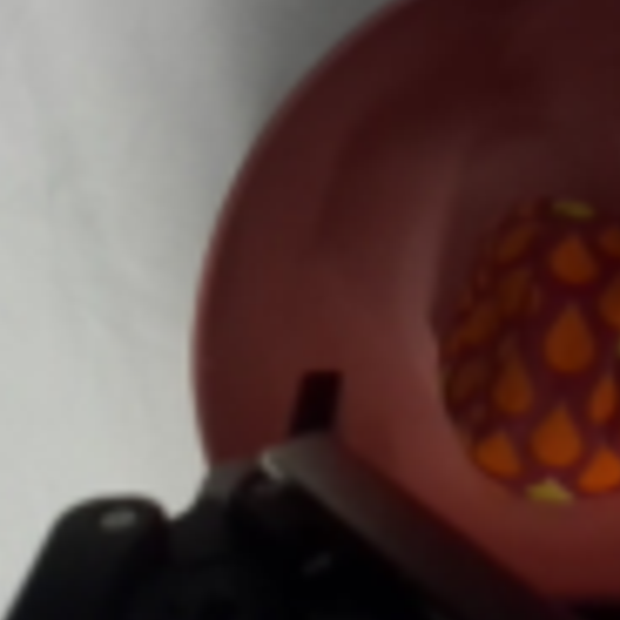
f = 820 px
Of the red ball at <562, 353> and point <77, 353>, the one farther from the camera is point <77, 353>.
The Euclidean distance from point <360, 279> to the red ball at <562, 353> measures 6.2 centimeters.
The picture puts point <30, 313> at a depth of 23.4 centimeters.
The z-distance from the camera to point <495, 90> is 18.9 centimeters.
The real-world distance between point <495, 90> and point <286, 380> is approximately 8.5 centimeters.
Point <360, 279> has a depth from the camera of 20.7 centimeters.
